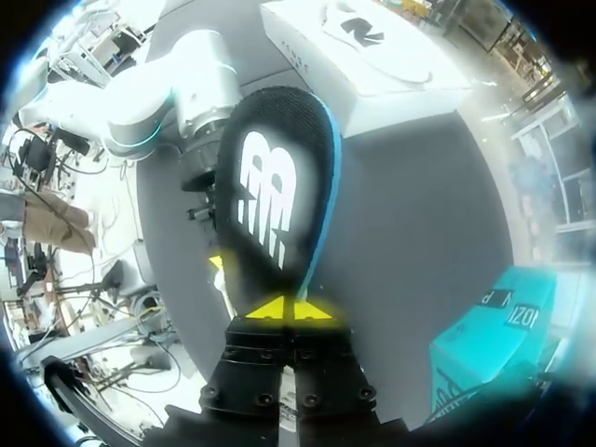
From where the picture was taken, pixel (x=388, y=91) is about 6.9 inches away.
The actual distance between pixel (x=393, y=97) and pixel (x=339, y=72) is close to 3.0 inches.
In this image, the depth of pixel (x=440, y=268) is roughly 9.6 inches.
